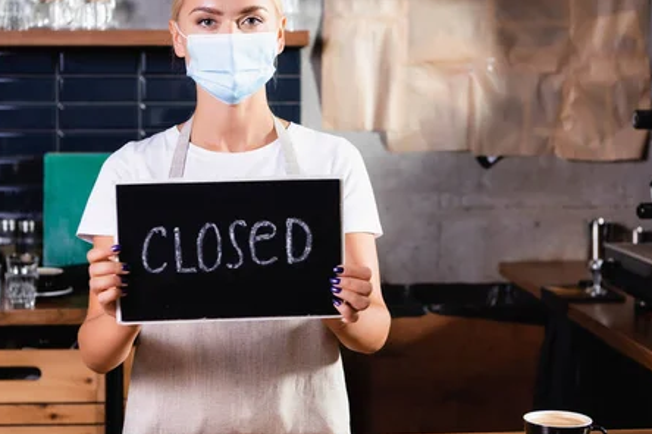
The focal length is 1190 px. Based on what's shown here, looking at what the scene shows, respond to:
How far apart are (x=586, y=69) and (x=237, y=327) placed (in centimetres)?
248

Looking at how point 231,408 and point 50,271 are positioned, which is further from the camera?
point 50,271

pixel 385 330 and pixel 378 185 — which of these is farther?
pixel 378 185

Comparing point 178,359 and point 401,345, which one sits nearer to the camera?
point 178,359

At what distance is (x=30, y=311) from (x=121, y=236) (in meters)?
1.62

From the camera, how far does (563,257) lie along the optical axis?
4.49 m

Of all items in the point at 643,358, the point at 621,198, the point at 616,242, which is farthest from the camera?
the point at 621,198

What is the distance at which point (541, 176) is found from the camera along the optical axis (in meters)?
4.43

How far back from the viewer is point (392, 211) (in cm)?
439

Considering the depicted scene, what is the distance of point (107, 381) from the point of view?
3.53 metres

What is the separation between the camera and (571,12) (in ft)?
14.3

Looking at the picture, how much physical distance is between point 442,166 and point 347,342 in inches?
88.1

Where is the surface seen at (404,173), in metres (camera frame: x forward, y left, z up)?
(4.38, -0.29, 0.16)

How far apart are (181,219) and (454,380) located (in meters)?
1.98

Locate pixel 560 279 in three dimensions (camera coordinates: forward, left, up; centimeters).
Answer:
(401, -79, -21)

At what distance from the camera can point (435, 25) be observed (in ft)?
14.2

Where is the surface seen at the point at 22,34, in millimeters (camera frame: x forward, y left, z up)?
(3944, 1004, 605)

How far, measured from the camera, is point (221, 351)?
90.3 inches

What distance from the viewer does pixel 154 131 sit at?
14.1 ft

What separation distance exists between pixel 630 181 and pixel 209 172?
2536mm

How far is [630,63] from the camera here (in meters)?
4.38

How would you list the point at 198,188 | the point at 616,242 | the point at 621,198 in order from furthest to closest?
1. the point at 621,198
2. the point at 616,242
3. the point at 198,188

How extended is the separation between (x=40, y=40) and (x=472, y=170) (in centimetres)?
161
